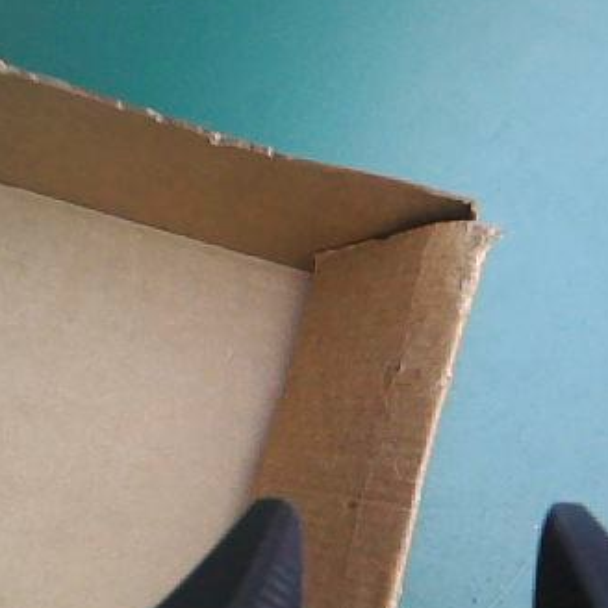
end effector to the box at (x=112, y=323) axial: 233 millimetres
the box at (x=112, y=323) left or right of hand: Left
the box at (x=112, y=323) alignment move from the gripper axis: Left 119 millimetres; down 53 millimetres
